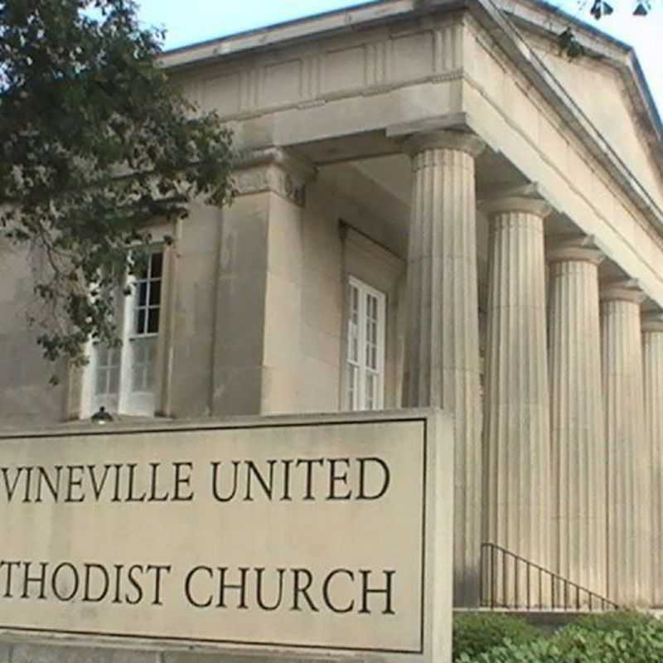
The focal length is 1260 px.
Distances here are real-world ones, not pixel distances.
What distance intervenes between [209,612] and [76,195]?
10.00 meters

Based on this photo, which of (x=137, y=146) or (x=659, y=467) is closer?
(x=137, y=146)

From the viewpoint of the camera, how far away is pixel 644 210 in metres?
28.6

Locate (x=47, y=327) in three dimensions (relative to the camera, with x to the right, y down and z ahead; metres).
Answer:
(-5.07, -0.07, 22.44)

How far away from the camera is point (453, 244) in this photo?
18516 millimetres

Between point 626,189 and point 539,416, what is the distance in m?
8.28

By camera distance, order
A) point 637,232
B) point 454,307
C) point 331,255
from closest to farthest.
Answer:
1. point 454,307
2. point 331,255
3. point 637,232

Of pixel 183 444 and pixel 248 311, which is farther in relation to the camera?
pixel 248 311

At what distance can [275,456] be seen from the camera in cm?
755

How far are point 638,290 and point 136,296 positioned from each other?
1146 centimetres

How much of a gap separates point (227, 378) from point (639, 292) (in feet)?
38.4

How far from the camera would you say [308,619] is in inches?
286

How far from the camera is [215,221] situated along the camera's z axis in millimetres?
21016

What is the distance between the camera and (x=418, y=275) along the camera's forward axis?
60.8ft

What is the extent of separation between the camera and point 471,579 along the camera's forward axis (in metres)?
17.5

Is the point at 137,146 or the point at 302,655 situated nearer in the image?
the point at 302,655

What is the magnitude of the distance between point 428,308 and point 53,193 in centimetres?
561

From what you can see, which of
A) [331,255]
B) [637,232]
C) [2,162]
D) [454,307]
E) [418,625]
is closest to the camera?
[418,625]

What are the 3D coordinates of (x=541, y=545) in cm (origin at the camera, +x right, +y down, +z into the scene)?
(335, 342, 2005)

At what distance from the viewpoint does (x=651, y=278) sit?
96.5ft

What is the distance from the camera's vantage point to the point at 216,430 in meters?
7.79

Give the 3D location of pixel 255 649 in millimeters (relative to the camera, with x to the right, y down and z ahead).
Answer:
(-443, 1855, 7336)

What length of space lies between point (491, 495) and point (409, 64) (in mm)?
6928
